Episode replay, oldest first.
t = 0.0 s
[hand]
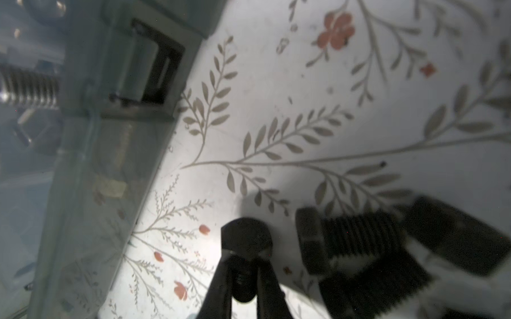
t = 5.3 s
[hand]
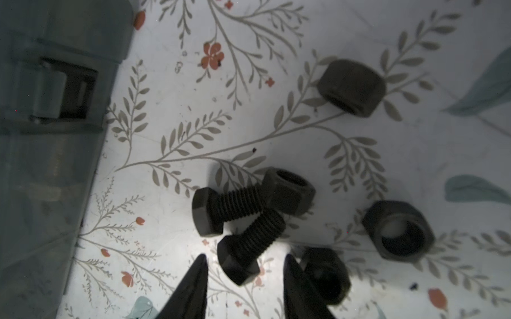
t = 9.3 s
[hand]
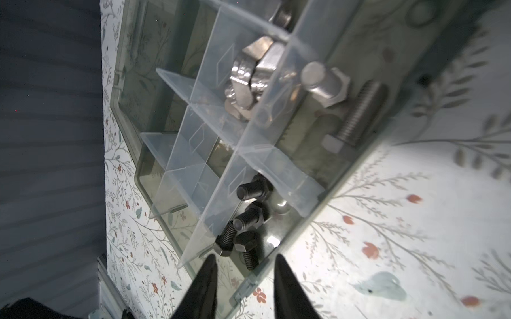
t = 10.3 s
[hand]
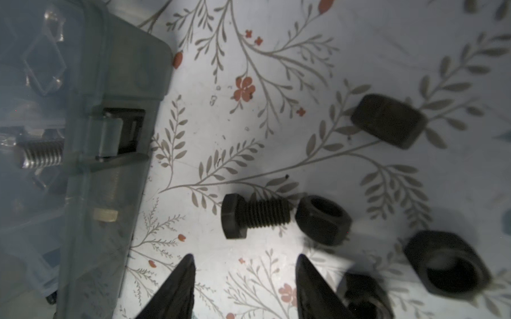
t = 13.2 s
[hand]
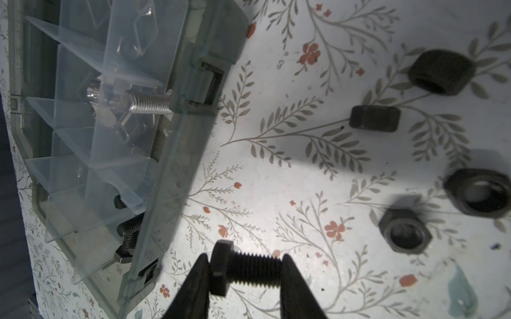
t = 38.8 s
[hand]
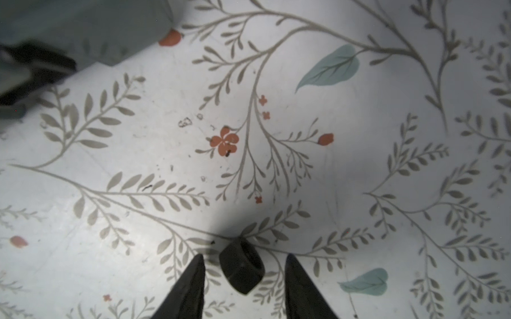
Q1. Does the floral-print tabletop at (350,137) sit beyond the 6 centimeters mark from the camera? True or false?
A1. True.

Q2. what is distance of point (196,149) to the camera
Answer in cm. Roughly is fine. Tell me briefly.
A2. 9 centimeters or so.

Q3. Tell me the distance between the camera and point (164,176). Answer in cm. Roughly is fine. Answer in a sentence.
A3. The camera is 9 centimeters from point (164,176).

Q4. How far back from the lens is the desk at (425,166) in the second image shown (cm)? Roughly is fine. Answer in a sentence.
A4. I'd estimate 8 centimeters.

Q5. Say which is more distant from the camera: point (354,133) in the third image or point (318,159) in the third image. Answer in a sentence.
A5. Point (318,159) in the third image is deeper.

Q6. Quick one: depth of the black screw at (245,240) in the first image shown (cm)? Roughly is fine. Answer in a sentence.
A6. It's 9 centimeters away.

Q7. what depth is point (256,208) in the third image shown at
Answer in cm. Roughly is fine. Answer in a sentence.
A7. It's roughly 19 centimeters from the lens.

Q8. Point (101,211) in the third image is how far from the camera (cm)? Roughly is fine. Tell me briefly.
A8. Somewhere near 54 centimeters.

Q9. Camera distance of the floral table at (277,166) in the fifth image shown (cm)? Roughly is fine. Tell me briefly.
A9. 15 centimeters, roughly.

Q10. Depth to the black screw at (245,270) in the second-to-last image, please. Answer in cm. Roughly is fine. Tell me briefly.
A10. Depth: 9 centimeters.

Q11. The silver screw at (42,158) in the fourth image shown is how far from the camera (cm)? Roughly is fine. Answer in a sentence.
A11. It's roughly 10 centimeters from the lens.

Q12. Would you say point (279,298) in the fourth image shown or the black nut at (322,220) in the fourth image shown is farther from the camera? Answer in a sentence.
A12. Point (279,298) in the fourth image shown is further.

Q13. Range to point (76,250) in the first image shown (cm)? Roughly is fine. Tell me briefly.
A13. Somewhere near 9 centimeters.

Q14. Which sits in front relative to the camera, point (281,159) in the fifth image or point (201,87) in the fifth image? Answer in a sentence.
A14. Point (201,87) in the fifth image is closest.

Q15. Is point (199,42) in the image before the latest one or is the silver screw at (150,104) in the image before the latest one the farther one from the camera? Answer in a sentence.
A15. The silver screw at (150,104) in the image before the latest one is the farther one.

